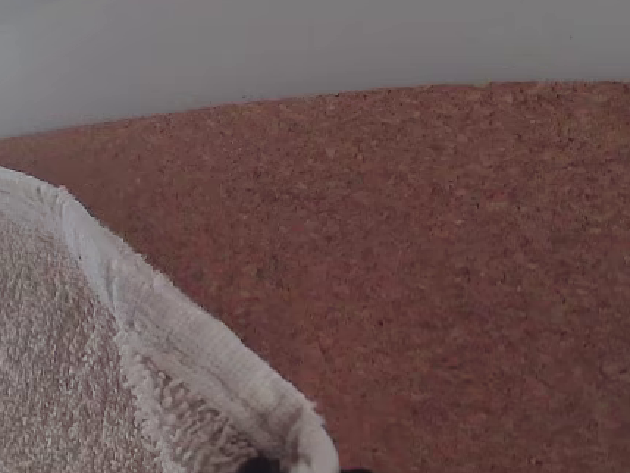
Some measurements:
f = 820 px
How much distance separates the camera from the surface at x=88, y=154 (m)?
0.217 m.
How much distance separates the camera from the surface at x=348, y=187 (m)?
0.162 m.
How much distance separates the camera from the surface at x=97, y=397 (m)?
0.188 m.
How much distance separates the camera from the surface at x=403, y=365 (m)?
0.146 m.
